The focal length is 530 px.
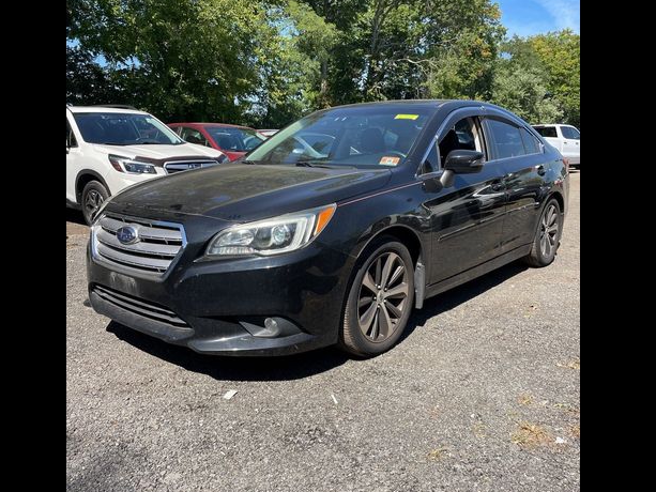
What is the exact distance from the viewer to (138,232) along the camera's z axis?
3.04 metres

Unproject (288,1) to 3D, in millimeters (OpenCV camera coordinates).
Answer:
(-2132, -13158, 28407)

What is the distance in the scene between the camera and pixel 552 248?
18.8 ft

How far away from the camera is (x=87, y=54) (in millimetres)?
17654

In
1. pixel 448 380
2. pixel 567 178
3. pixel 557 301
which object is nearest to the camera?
pixel 448 380

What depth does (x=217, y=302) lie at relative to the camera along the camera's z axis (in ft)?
9.06

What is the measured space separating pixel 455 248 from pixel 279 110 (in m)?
21.9

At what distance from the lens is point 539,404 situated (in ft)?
9.39

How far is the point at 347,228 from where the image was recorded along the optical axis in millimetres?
2994

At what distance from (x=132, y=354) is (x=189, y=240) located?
1.06 metres

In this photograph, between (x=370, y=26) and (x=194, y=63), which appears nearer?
(x=194, y=63)

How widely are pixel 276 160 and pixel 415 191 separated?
1.27 metres

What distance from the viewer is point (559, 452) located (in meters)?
2.44

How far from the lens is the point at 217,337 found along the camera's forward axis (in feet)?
9.23

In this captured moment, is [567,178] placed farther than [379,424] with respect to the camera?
Yes

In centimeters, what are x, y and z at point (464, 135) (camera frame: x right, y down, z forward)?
(111, -90, 429)

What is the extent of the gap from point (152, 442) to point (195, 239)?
1.02 metres

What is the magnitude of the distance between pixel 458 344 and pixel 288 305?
4.70ft

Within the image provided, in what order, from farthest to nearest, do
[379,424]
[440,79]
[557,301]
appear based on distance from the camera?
[440,79]
[557,301]
[379,424]

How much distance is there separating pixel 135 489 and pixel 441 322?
2542mm

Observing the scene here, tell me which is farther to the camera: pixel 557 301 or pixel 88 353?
pixel 557 301

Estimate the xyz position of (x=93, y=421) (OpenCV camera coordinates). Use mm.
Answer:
(-1183, 889, 2642)

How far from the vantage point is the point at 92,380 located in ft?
10.0
